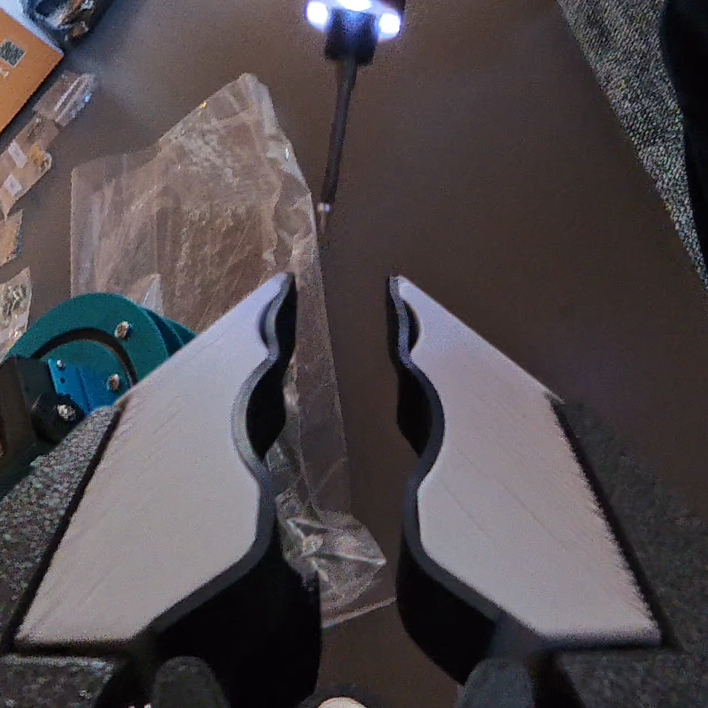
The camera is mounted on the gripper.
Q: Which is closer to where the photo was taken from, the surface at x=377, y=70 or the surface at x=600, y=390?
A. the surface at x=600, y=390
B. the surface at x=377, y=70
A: A.
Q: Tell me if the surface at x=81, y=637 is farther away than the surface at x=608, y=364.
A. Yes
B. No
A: B.
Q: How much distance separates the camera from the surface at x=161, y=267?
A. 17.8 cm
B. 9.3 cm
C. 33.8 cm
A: C.
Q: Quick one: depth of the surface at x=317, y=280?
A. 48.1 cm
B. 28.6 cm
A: B.
